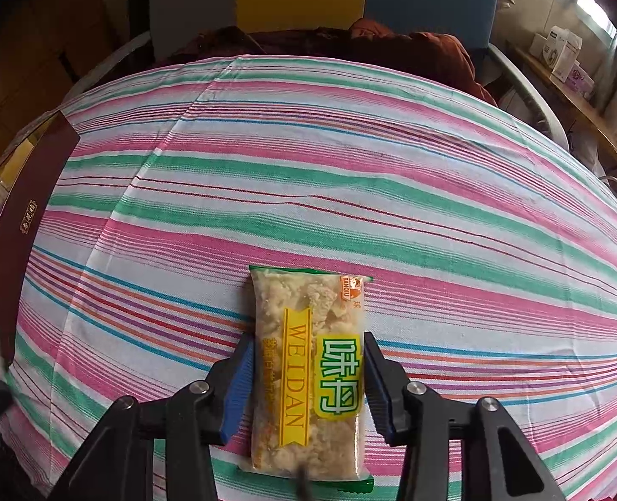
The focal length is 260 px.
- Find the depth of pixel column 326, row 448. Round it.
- 3 inches.
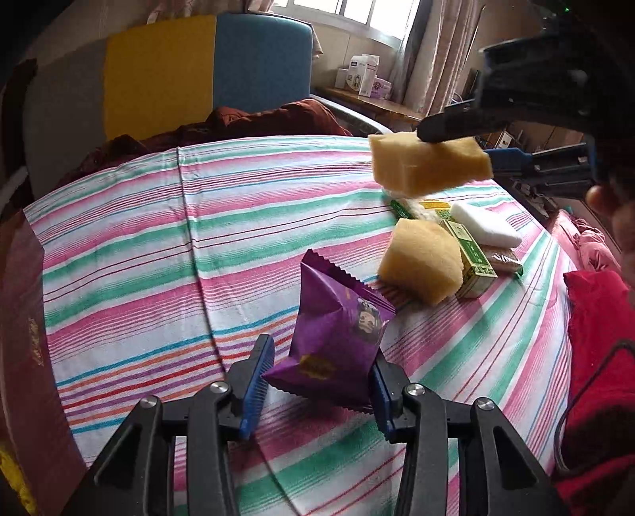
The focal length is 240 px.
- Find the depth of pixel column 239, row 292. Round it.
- 6 inches.
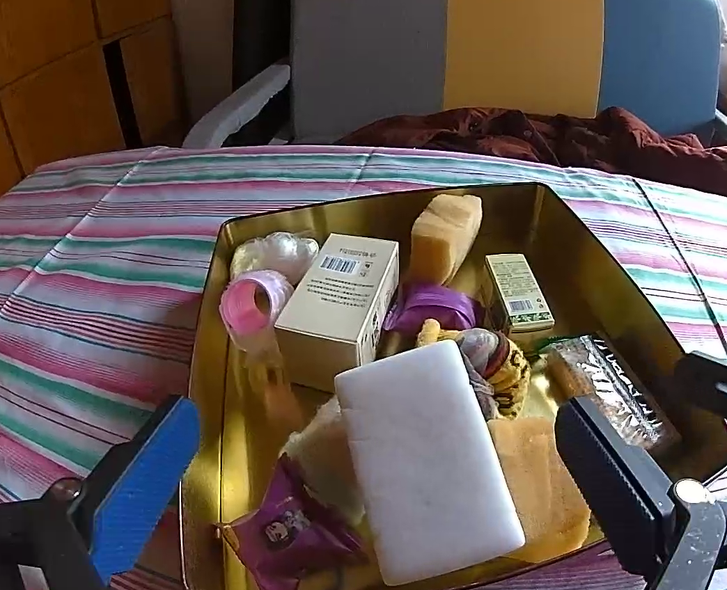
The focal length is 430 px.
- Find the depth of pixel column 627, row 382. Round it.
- 9 inches.
